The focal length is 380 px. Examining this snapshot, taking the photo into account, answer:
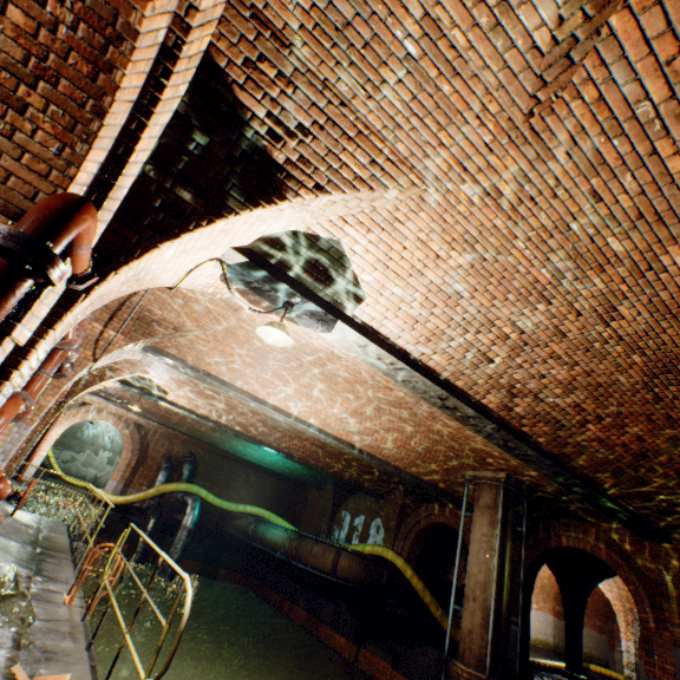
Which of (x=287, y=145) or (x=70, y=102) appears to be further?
(x=287, y=145)

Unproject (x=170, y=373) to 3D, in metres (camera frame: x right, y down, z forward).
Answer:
(-4.96, 0.98, 10.97)

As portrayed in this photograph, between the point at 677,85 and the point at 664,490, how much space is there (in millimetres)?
8018

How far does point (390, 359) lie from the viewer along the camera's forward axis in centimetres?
518

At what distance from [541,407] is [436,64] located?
16.4 ft

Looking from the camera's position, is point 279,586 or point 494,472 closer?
point 494,472

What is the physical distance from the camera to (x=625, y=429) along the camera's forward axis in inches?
231

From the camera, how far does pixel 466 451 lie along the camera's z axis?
9.23 m

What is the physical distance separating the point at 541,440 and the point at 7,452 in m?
9.08

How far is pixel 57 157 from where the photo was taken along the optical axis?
90.1 inches

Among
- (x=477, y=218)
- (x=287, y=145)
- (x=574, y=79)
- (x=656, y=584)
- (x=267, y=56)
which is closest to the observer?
(x=574, y=79)

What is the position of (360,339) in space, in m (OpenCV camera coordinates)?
(0.27, -0.01, 4.93)

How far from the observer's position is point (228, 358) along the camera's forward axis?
801 cm

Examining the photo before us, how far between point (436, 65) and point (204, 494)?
2012cm

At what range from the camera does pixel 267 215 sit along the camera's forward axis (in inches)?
138

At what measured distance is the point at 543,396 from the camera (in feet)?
18.1

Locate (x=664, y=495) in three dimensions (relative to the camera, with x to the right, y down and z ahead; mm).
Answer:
(6329, 3031, 7531)

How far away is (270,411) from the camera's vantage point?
946cm

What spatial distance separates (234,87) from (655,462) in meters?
8.22

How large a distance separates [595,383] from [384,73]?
4.63m

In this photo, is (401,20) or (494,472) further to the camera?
(494,472)

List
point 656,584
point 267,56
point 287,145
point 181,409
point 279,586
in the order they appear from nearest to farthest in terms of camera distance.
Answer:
point 267,56 → point 287,145 → point 656,584 → point 181,409 → point 279,586

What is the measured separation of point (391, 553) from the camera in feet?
49.1
